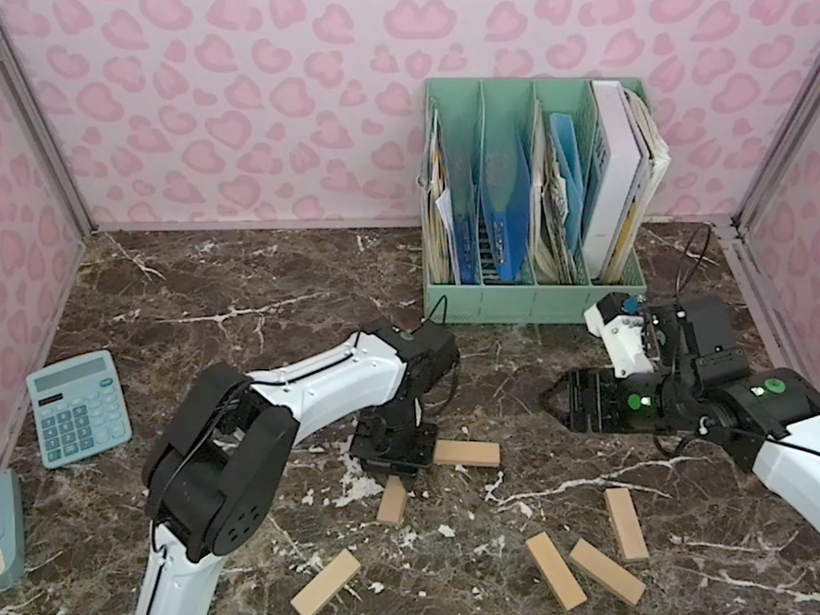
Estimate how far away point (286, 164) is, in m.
1.183
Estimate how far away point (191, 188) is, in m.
1.220
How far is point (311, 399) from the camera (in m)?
0.585
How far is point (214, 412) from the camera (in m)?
0.550
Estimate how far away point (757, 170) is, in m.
1.188
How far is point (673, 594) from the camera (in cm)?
83.7
